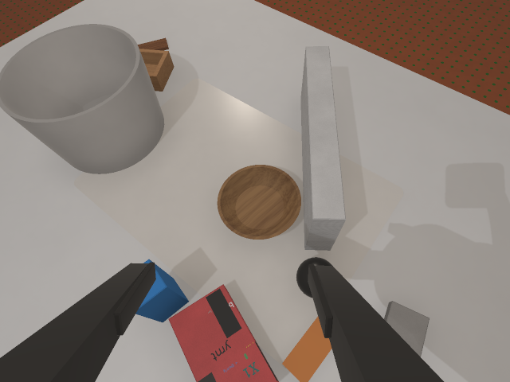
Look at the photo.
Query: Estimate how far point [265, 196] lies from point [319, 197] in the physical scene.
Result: about 4 in
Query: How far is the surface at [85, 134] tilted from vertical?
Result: about 3 deg
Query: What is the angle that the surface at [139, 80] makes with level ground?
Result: about 87 deg
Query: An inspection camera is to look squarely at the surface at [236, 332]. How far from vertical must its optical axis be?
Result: about 0 deg
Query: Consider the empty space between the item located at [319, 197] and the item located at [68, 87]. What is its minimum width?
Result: about 7 in
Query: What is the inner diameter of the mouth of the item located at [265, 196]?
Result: about 3 in
